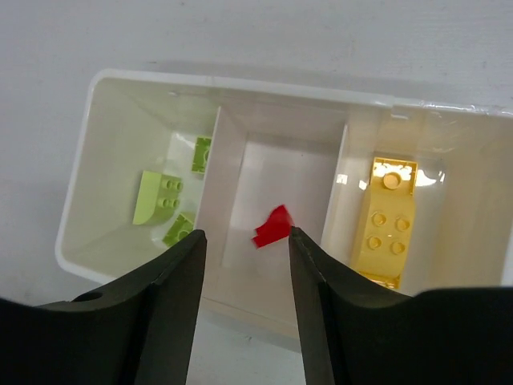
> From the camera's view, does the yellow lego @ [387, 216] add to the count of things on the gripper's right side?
yes
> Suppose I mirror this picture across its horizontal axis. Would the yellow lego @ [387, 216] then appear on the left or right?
right
